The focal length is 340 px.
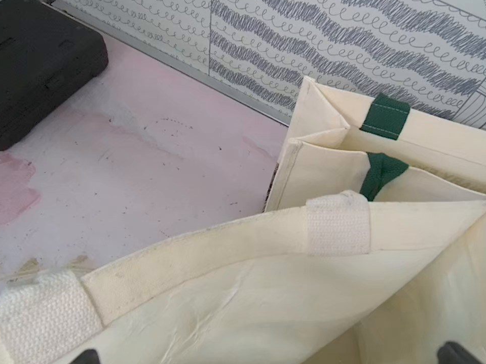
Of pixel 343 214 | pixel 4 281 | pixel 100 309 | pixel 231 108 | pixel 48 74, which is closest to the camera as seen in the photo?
pixel 100 309

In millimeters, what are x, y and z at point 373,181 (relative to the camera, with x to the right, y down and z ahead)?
(112, -1, 283)

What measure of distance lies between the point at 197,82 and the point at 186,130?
0.365 ft

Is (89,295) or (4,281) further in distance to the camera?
(4,281)

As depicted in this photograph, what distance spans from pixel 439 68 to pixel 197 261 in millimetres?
427

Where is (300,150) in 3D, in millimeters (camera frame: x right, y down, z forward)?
(49, -25, 280)

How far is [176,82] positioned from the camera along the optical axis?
2.065ft

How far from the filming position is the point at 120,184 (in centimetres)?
51.1

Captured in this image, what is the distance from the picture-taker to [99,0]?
67.4 centimetres

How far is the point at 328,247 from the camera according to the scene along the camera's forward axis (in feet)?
0.671

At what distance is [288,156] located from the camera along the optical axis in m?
0.287

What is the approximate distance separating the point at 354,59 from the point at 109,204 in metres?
0.403

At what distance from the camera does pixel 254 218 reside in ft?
0.625

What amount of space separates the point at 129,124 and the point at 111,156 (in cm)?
6.5

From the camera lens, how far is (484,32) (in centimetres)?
38.3

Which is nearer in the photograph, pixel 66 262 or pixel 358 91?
pixel 66 262

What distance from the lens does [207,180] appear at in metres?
0.530

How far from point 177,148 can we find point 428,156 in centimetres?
36.8

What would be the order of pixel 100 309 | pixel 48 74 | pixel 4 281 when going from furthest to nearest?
pixel 48 74
pixel 4 281
pixel 100 309

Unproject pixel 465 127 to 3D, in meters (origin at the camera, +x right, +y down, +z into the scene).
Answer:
(0.212, -0.048, 0.308)

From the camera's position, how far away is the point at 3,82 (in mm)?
500

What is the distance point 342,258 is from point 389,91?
369mm

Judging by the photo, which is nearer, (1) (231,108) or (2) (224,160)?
(2) (224,160)
